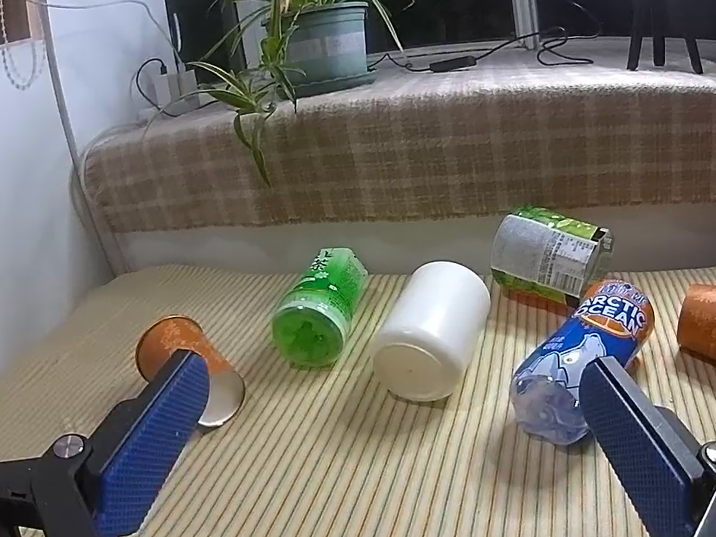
Q1. If your gaze crosses the photo side to side and lands on the white jar earlier than the green tea bottle at [318, 308], which edge is it heading toward, right or left?
A1. left

Q2. Swiping on a touchscreen showing this image from the white jar straight over to the green tea bottle at [318, 308], would the swipe go right or left?
A2. left

Q3. Counting pixel columns from the left edge, does the green-labelled container at [551, 256] come before the middle column?
A3. no

